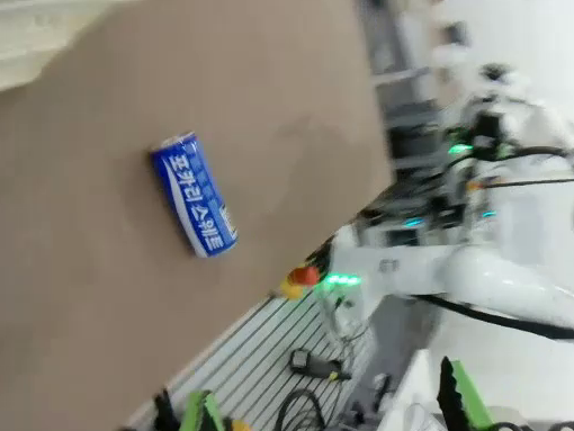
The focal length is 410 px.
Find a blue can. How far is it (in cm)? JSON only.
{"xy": [179, 162], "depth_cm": 37.0}
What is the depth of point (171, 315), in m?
0.419
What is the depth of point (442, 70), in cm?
230.1
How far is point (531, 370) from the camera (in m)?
3.419
